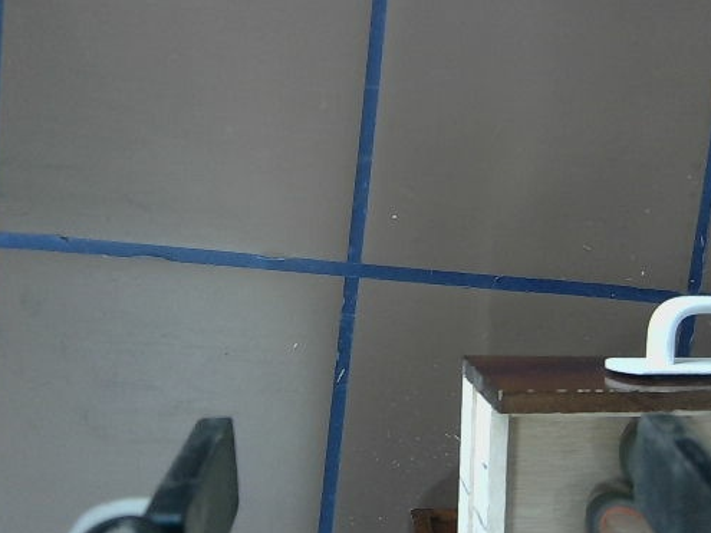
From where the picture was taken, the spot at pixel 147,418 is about 46.2cm away.
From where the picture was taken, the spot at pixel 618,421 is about 34.2cm away.
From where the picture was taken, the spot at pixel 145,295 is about 45.3cm away.
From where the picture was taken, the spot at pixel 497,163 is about 44.9cm away.
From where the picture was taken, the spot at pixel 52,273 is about 45.0cm away.
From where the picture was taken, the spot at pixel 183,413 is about 46.2cm away.
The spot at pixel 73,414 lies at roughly 46.1cm from the camera.
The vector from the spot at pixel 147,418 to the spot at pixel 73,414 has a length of 4.8cm.
